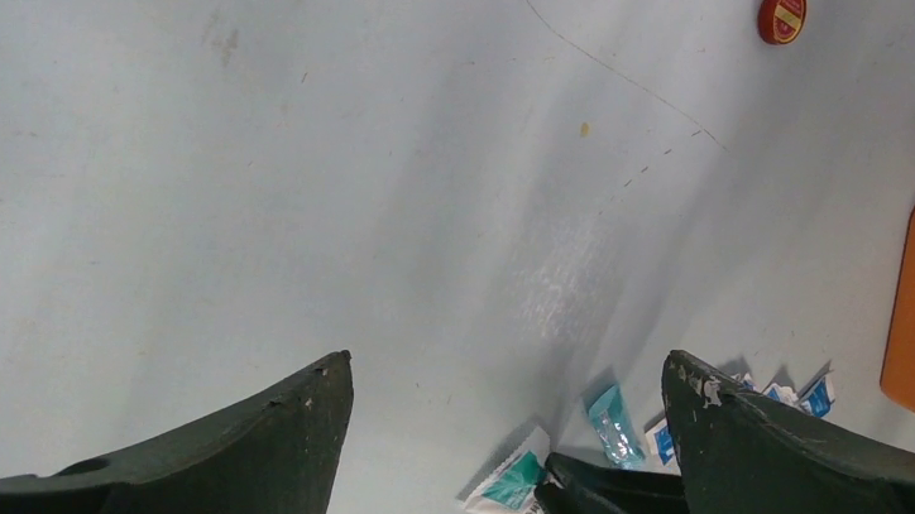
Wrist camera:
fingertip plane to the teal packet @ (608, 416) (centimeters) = 6.7
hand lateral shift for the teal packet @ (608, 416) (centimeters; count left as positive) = -5.8
